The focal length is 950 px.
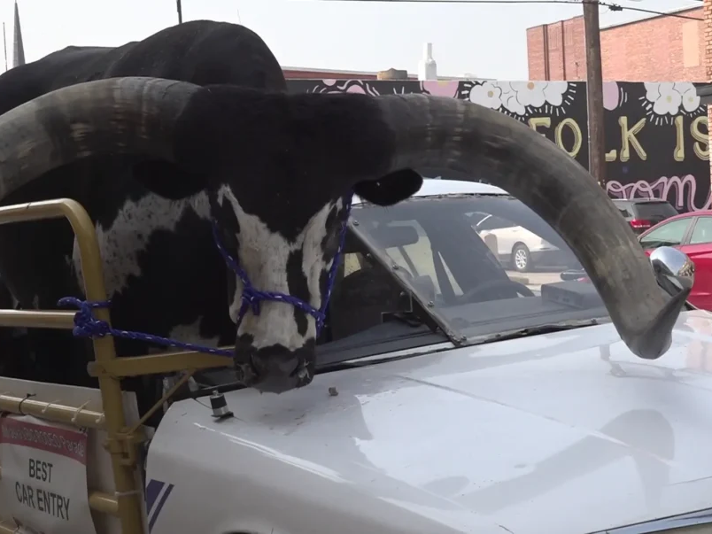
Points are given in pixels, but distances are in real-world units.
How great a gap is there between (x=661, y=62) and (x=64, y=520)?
48.2 meters

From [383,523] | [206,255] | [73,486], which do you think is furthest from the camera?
[206,255]

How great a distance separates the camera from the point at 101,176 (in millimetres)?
4505

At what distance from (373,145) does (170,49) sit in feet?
5.04

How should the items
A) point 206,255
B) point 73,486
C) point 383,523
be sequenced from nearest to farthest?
point 383,523
point 73,486
point 206,255

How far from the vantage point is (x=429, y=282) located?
3837 millimetres

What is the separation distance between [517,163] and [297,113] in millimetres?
858

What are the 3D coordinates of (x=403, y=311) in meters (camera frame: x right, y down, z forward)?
(0.19, 0.17, 3.70)

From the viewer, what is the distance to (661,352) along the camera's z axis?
3061 mm

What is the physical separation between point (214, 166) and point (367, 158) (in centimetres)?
57

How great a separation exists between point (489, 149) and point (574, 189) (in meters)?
0.38

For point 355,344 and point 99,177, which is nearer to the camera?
point 355,344

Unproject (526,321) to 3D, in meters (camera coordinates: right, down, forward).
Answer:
(0.68, 0.22, 3.76)

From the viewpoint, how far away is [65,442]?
132 inches

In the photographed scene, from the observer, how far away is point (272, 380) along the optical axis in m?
2.99

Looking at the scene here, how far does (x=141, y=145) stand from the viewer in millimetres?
3626

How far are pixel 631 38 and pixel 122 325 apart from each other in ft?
157

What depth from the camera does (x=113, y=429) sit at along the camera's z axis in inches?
119

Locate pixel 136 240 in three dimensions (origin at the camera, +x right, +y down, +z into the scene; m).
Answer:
(-1.00, -0.12, 4.34)

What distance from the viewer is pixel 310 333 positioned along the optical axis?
3224mm

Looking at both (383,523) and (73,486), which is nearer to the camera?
(383,523)

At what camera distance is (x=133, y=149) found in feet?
12.0

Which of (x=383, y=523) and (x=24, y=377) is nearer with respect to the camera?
(x=383, y=523)
